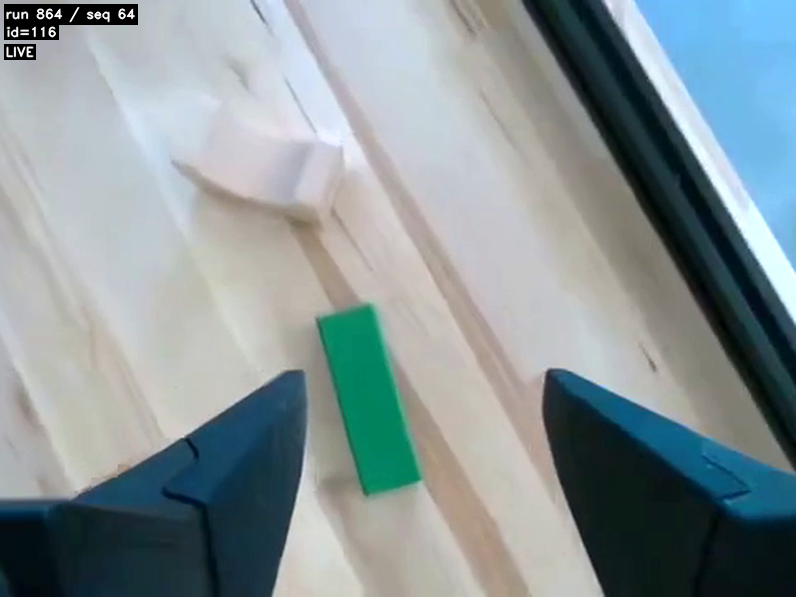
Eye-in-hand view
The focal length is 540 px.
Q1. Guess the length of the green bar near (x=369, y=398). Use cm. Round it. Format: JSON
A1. {"result_cm": 8}

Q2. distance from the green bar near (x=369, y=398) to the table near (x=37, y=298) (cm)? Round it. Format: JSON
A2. {"result_cm": 15}

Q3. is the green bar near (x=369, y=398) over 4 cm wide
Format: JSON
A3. {"result": false}

